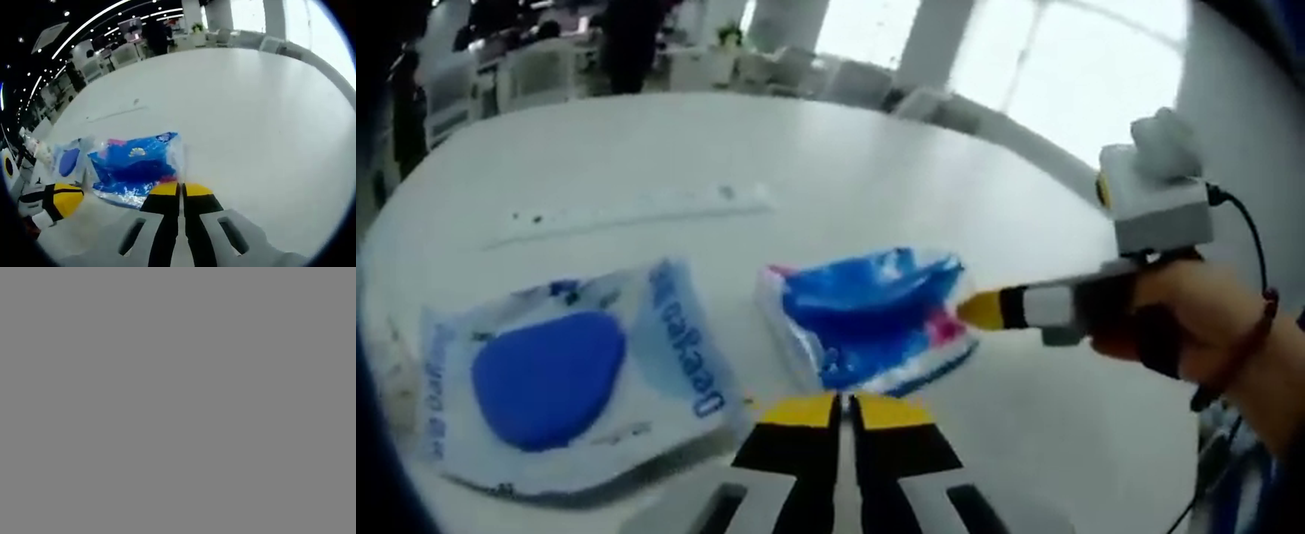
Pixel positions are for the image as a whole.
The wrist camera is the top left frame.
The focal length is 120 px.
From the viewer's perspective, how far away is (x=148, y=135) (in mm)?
196

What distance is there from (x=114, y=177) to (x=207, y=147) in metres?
0.134

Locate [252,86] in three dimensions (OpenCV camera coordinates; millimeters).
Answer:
(183, -113, 243)

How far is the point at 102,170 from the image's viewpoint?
0.427ft

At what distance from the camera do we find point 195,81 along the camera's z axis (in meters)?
0.298

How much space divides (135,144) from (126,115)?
0.144 metres

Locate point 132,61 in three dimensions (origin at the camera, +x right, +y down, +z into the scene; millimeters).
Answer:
(-915, -1334, 1826)

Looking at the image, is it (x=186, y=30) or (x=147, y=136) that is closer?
(x=147, y=136)

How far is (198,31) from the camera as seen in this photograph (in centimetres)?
202.9

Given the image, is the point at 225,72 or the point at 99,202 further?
the point at 225,72

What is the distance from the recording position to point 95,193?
0.402ft

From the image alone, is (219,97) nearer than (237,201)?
No

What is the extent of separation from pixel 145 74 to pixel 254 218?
0.529 metres

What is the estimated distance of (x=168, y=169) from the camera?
123 mm

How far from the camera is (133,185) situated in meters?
0.129

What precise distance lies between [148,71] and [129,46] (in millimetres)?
1912

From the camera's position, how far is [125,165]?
0.125 metres
